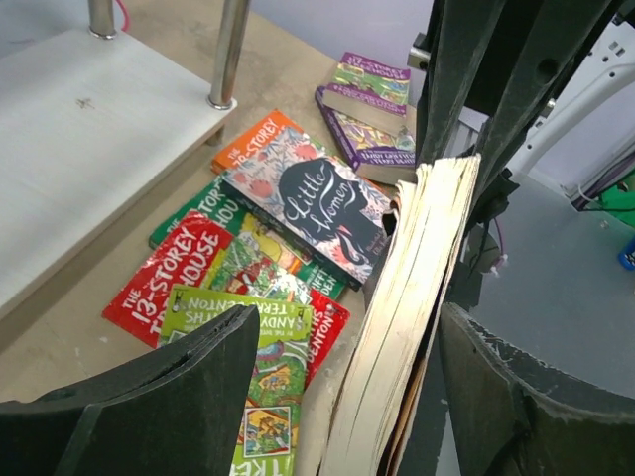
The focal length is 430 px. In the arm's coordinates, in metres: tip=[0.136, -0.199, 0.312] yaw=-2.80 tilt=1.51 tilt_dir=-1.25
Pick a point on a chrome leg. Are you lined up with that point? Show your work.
Chrome leg: pixel (218, 99)
Going straight down, the gripper lands at: (235, 459)
Gap right in the image ~ -0.100 m
Gap up in the image ~ 0.378 m
Image right, in the arm's axes = (cos(yaw), sin(yaw)) = (cos(-2.80), sin(-2.80)) = (-0.942, -0.335)
Image up, in the arm's axes = (-sin(yaw), cos(yaw)) = (0.335, -0.942)
Move = gap right * image right + gap up * image up = -0.100 * (-0.942, -0.335) + 0.378 * (0.335, -0.942) = (0.221, -0.323) m
Goal = tip + move = (0.136, -0.199) + (0.221, -0.323) = (0.357, -0.522) m
Distance to move = sqrt(0.221**2 + (-0.323)**2) = 0.391 m
Lined up (within 0.02 m)? 0.391 >= 0.02, so no
